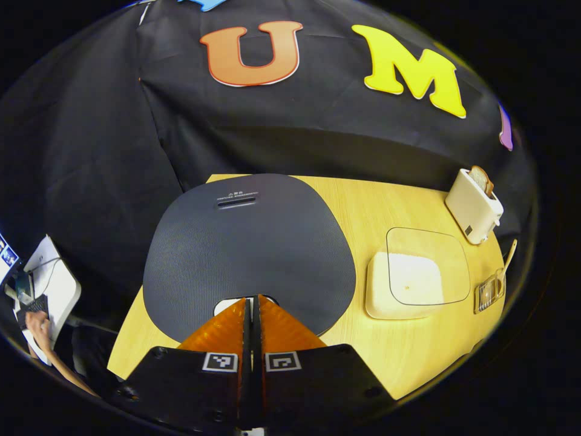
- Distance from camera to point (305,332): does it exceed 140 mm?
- No.
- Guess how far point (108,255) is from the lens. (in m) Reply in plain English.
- Point (108,255) lies at roughly 0.559 m from the camera.
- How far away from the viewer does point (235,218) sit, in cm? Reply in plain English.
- The distance between the lens and point (235,218) is 20.1 cm.
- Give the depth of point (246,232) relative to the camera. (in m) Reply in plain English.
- Point (246,232) sits 0.189 m from the camera.
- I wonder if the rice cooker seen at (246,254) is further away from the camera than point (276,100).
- No.
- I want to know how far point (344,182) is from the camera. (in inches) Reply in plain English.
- Point (344,182) has a depth from the camera of 23.0 in.
